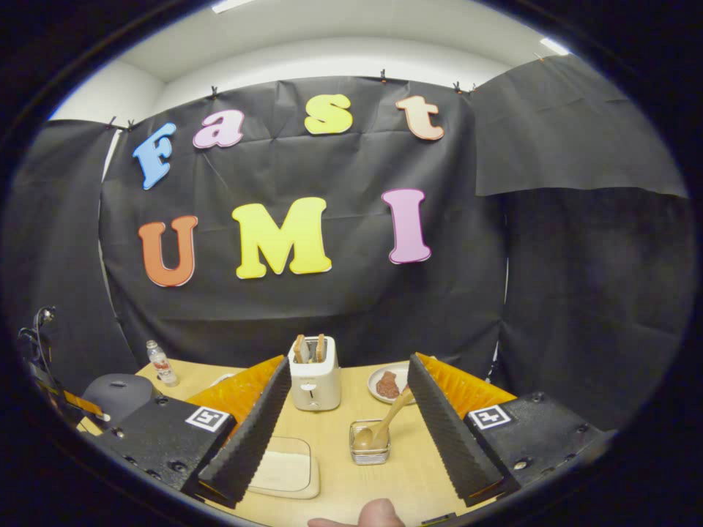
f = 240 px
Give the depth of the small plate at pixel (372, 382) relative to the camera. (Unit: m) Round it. roughly 0.63 metres
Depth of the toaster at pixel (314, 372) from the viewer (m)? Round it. roughly 0.50 metres
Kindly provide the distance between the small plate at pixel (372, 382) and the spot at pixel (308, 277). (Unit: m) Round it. roughly 0.47 metres
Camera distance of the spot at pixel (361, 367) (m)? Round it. roughly 0.73 metres
